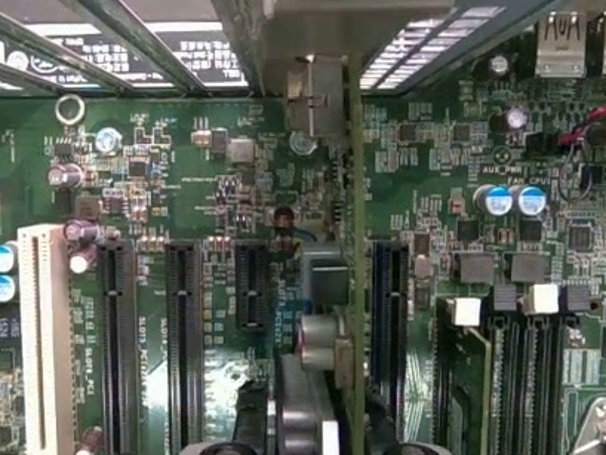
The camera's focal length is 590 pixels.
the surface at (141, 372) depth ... 6.9 in.
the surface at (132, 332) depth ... 6.9 in.
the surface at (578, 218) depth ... 7.0 in.
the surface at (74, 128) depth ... 6.7 in.
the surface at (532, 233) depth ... 7.0 in.
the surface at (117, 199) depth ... 6.8 in.
